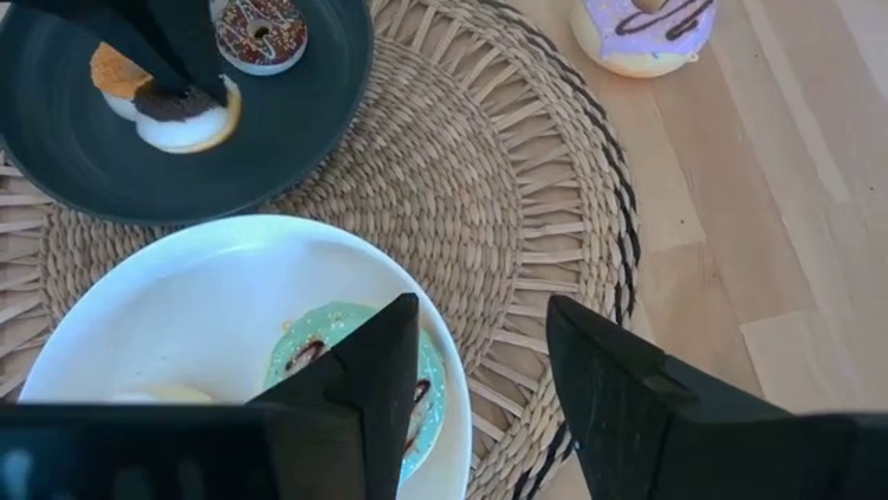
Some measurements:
the white plate near (210, 271) fingertip range	17 centimetres
gripper-frame vertical shift to the sprinkled donut near (260, 29)	Up 8 centimetres
the green donut near (322, 322) vs the orange mini near (115, 70) closer to fingers	The green donut
the sprinkled donut near (260, 29) left or right of hand	Left
the sprinkled donut near (260, 29) forward offset from the fingertips along the tool axis	18 centimetres
